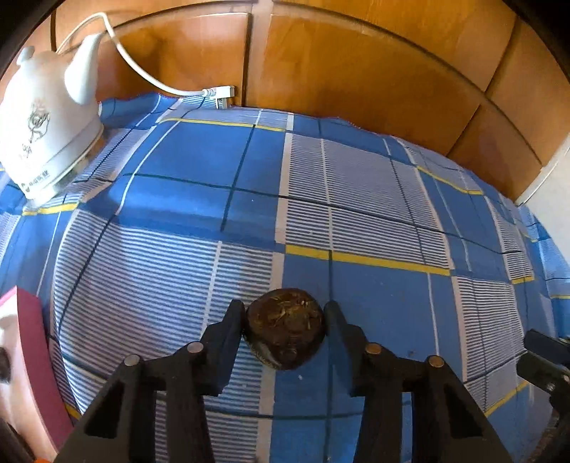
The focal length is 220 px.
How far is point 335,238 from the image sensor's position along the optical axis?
162mm

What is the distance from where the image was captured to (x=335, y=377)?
0.370 ft

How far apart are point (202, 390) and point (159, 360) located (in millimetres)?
23

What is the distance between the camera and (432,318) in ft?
0.466

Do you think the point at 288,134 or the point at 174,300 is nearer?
the point at 174,300

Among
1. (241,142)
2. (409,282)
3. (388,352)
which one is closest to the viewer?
(388,352)

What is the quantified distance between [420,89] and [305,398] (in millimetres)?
396

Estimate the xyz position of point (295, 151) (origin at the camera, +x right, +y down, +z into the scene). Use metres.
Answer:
(0.013, -0.099, 0.209)

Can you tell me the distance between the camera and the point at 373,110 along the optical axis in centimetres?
26.6

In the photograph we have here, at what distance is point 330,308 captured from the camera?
0.109 meters

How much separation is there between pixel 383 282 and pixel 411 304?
0.031 metres

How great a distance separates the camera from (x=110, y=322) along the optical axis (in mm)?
95

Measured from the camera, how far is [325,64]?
0.699 feet

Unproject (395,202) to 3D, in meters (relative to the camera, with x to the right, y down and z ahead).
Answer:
(0.113, -0.046, 0.198)

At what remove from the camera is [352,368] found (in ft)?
0.220

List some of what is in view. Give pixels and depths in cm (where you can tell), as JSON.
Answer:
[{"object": "dark brown round fruit", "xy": [285, 328], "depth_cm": 10.3}, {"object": "white cord", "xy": [143, 71]}]

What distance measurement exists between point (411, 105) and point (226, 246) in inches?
13.42

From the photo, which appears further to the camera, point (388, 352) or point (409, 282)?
point (409, 282)
